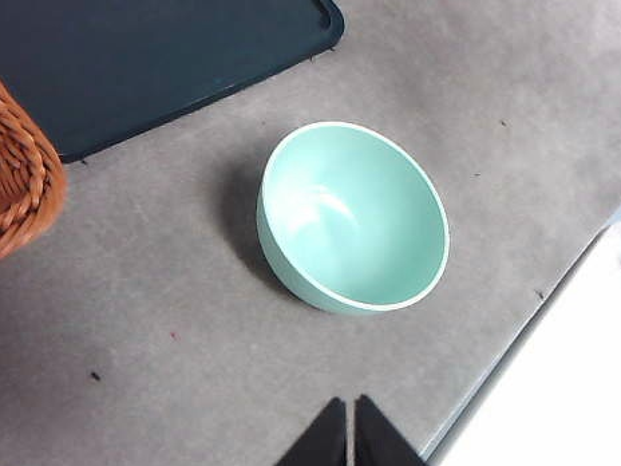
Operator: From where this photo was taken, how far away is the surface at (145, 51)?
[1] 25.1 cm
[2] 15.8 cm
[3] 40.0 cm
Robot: 3
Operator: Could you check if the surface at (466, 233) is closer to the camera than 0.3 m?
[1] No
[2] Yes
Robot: 1
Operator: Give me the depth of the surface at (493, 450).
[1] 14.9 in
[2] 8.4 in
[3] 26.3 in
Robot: 1
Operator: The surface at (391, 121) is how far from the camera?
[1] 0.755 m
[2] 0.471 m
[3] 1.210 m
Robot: 2
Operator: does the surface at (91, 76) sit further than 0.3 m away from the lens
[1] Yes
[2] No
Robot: 1
